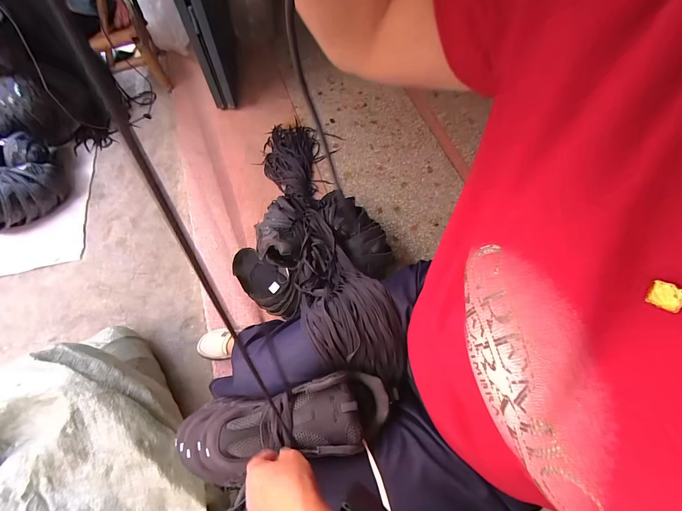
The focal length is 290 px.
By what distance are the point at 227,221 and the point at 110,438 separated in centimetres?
70.0

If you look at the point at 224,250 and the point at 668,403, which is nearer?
the point at 668,403

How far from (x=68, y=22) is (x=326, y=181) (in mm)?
1052

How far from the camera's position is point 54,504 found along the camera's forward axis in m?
0.525

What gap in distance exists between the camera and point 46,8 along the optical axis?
1.004 meters

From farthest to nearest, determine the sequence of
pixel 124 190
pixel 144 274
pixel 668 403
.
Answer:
pixel 124 190
pixel 144 274
pixel 668 403

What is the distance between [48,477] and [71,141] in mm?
1259

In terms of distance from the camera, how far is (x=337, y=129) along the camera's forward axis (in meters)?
1.319

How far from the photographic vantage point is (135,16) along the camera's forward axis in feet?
3.992

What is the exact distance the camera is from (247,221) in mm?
1084

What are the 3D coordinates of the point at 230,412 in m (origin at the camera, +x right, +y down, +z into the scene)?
(-0.157, 0.223, 0.417)

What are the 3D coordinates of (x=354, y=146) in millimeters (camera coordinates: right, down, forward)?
(56, -470, 1261)

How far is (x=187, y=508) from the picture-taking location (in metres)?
0.563

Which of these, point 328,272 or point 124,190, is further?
point 124,190

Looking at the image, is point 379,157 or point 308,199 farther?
point 379,157

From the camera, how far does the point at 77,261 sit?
3.350ft

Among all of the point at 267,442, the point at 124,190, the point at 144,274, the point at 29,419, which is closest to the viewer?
the point at 267,442

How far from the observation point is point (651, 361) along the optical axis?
13.7 centimetres

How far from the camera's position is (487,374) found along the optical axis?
21.7 centimetres

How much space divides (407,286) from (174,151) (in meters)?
1.246

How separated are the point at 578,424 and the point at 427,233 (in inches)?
38.38

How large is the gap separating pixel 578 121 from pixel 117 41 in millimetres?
1550

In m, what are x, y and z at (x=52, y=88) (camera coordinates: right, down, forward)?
(-1.017, -0.589, 1.036)
